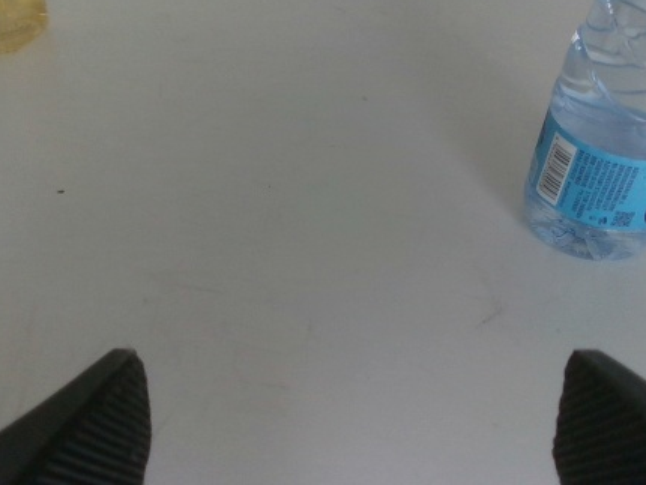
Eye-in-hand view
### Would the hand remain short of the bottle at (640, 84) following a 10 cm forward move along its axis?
yes

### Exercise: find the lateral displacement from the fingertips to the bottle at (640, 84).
right: 11.6 cm

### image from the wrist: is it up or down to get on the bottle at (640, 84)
up

